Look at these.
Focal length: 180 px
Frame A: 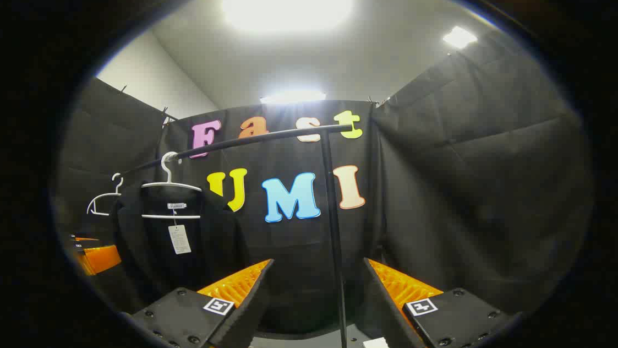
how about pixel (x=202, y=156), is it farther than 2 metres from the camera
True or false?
False
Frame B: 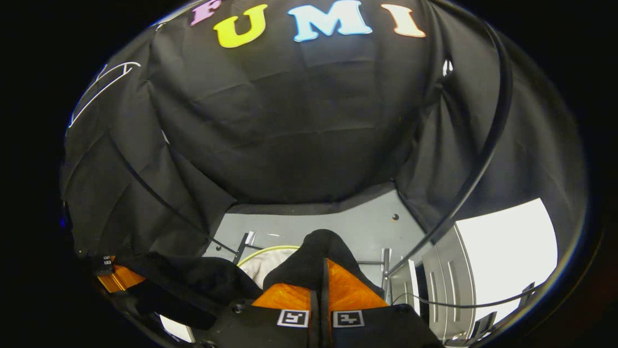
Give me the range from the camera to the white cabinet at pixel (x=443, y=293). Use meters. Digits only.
0.250
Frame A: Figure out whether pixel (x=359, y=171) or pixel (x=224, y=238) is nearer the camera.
pixel (x=224, y=238)
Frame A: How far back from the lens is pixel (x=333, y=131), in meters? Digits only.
0.347
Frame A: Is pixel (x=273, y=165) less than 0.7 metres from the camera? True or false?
False
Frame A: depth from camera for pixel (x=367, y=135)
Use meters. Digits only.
1.165
